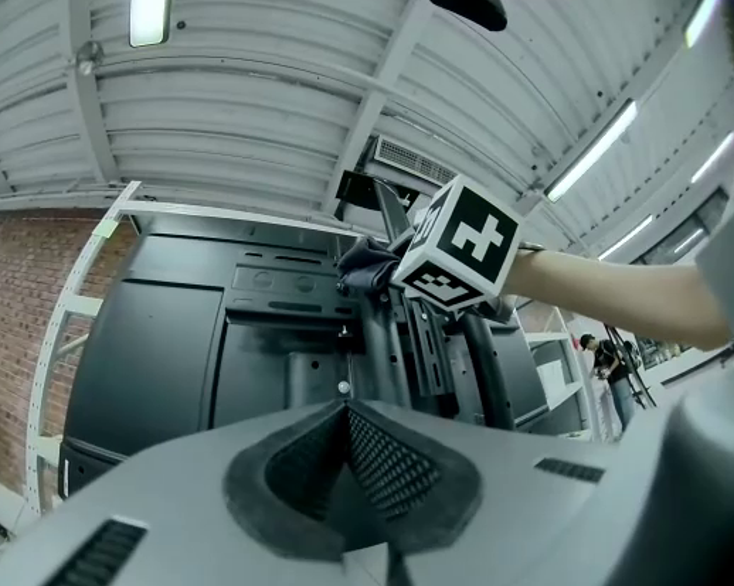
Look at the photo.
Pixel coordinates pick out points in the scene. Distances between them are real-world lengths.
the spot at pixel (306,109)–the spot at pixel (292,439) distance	68 in
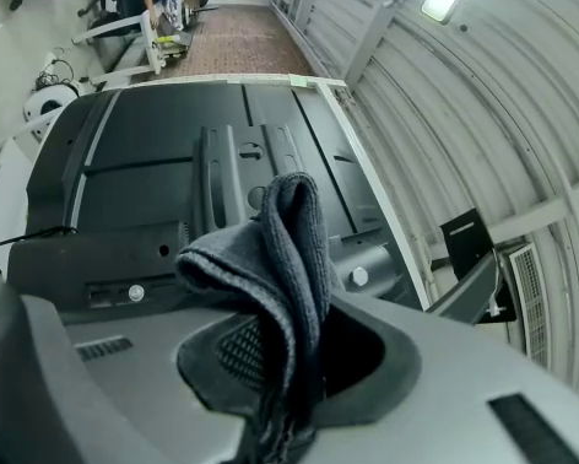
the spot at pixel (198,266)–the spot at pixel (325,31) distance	137 in
